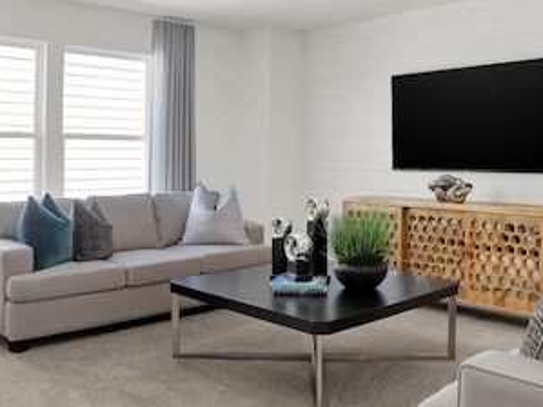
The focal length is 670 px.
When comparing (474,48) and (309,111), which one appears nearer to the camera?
(474,48)

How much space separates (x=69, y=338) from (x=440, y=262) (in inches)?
104

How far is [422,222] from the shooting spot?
5074 mm

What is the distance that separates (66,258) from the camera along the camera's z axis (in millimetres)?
4407

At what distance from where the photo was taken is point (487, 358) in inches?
71.7

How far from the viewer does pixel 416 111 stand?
5.45 m

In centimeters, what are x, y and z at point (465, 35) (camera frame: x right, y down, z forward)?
(154, -133, 517)

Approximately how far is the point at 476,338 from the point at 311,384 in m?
1.40

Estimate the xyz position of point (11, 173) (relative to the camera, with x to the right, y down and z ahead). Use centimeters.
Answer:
(-198, -24, 507)

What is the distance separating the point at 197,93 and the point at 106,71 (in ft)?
2.98

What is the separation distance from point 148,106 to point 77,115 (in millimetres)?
677

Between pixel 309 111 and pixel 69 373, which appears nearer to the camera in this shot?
pixel 69 373

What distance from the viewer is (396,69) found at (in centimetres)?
567

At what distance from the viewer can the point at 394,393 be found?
329 cm

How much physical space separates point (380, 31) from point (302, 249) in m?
2.93

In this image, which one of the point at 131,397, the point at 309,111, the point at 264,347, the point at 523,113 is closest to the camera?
the point at 131,397

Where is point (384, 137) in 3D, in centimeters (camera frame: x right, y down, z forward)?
(99, -59, 581)

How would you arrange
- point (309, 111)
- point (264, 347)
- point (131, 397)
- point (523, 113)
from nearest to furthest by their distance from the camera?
point (131, 397) → point (264, 347) → point (523, 113) → point (309, 111)

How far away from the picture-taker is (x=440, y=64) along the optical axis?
5.35 metres

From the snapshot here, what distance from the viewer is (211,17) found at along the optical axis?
581cm

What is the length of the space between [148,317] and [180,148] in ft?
6.01

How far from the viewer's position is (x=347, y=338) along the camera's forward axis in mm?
4163
